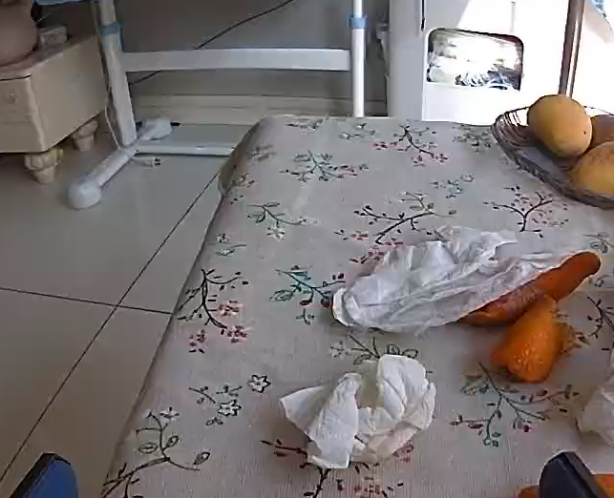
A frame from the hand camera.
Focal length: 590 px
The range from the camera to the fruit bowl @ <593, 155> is 35.1 cm.
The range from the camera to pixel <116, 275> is 103.5 cm.
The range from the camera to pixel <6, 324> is 92.7 cm.
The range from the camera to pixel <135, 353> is 86.7 cm.
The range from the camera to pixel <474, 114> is 118.2 cm.
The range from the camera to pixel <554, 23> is 102.5 cm.
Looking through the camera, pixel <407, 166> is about 38.8 cm away.
